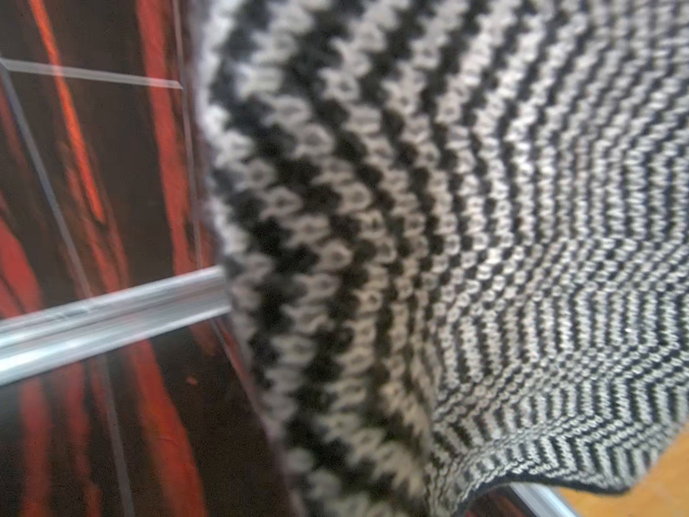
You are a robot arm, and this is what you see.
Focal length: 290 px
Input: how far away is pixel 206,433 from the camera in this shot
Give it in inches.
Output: roughly 11.3 inches
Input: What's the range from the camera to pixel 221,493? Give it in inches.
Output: roughly 10.0 inches
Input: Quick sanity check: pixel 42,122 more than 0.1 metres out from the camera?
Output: yes
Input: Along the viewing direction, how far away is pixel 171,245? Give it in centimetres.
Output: roughly 36.4 centimetres
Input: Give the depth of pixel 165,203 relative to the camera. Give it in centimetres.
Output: roughly 33.4 centimetres
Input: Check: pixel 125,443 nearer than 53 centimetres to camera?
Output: yes
